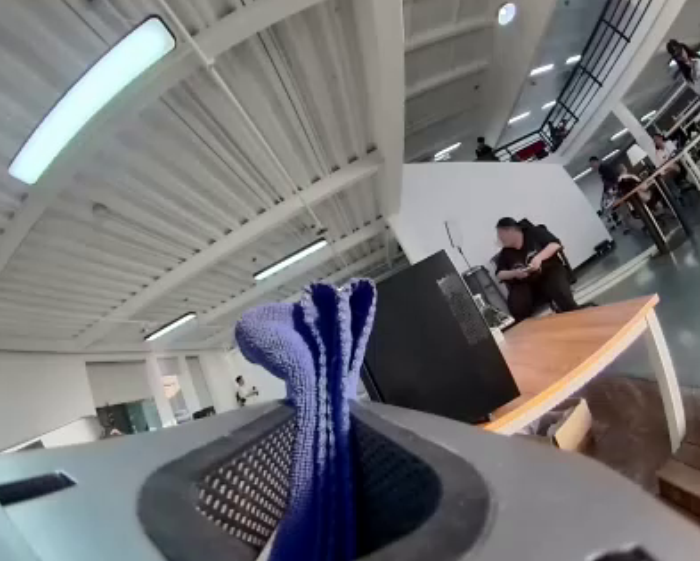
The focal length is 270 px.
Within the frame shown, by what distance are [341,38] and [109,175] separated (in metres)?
2.031

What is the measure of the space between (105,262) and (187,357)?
3.792 meters

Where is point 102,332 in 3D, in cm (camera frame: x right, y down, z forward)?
(-384.7, 86.5, 319.1)

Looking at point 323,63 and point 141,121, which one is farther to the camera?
point 323,63

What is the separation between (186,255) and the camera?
2.985m

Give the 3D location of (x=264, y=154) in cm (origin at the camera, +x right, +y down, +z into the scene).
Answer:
(-76.3, -115.3, 221.3)

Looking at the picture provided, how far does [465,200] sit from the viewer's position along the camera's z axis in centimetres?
442.2

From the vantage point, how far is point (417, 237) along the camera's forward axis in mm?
4240

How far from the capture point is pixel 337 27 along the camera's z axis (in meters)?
1.421

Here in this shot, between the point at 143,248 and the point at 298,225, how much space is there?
2026 mm

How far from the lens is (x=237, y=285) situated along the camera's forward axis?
459.1 centimetres

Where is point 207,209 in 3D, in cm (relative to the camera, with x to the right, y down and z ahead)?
(-146.6, -73.6, 248.9)

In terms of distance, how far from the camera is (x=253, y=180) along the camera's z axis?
8.080ft

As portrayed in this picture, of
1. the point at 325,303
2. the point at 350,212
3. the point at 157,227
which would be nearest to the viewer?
the point at 325,303

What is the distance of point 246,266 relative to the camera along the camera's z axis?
406.8cm

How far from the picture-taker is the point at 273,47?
53.71 inches

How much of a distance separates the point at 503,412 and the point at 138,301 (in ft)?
13.850

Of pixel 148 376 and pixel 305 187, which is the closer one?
pixel 305 187

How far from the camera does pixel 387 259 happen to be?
19.089 feet

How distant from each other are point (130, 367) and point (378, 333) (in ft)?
19.519

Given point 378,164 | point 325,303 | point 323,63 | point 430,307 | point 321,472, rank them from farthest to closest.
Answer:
point 378,164 > point 323,63 > point 430,307 > point 325,303 > point 321,472

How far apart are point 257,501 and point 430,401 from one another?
29.35 inches

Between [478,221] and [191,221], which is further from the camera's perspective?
[478,221]
